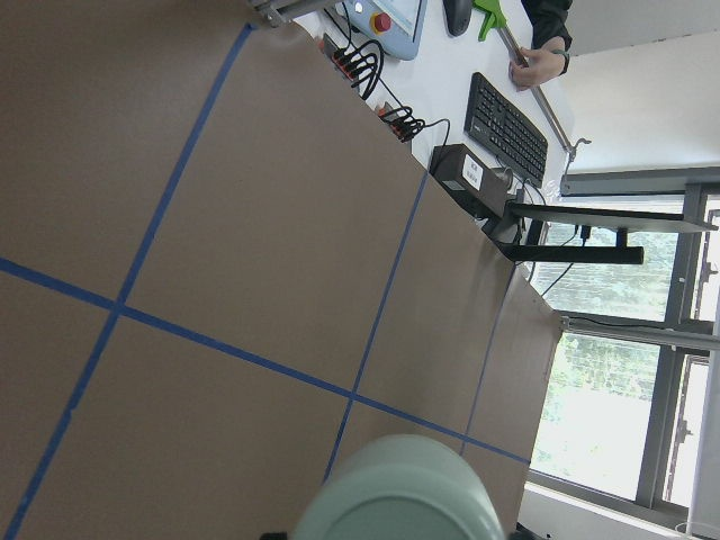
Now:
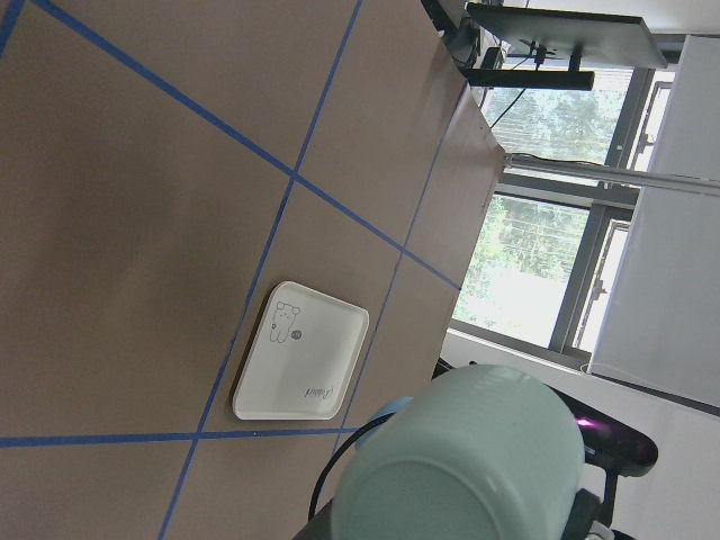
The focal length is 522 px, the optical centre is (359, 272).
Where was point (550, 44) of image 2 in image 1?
[594, 227]
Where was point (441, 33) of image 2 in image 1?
[484, 221]
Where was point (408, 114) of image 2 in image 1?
[460, 309]
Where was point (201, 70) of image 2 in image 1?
[267, 327]
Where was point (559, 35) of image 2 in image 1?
[602, 223]
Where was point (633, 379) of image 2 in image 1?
out of view
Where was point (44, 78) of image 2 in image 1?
[130, 373]
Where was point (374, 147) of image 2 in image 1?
[429, 349]
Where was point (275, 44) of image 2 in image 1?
[331, 286]
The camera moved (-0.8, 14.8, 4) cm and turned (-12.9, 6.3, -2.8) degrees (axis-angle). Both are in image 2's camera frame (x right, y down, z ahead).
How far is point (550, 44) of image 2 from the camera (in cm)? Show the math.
In image 1: (594, 227)
Lens distortion: small
Corrected for the turn = (594, 227) rotated by (12.9, -6.3, 2.8) degrees = (541, 119)
Shift in y = 119 - 44 = 75 px
Pixels from centre = 119 - 272 = -153 px
Depth = (focal length * move down - pixels from centre * move ahead) / shift = (522 * 14.8 - (-153) * 4) / 75 = (7725.6 - (-612)) / 75 = 8337.6 / 75 = 111.2 cm
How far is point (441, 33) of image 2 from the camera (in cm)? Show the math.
In image 1: (484, 221)
Lens distortion: small
Corrected for the turn = (484, 221) rotated by (12.9, -6.3, 2.8) degrees = (434, 105)
Shift in y = 105 - 33 = 72 px
Pixels from centre = 105 - 272 = -167 px
Depth = (focal length * move down - pixels from centre * move ahead) / shift = (522 * 14.8 - (-167) * 4) / 72 = (7725.6 - (-668)) / 72 = 8393.6 / 72 = 116.6 cm
